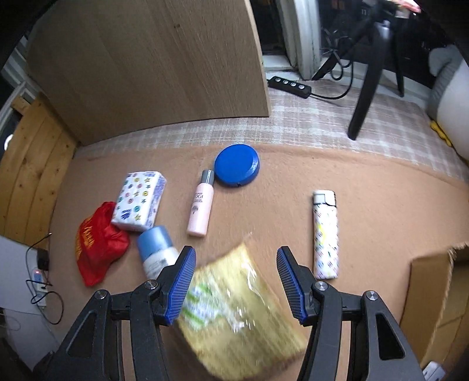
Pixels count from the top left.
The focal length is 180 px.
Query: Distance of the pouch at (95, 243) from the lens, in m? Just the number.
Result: 0.180
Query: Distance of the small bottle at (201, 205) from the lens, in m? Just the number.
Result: 0.181
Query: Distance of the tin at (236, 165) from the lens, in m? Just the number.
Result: 0.192
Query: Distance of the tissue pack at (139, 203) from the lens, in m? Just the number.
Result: 0.189
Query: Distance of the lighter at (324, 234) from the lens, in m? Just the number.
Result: 0.146
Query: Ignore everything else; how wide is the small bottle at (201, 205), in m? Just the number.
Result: 0.020
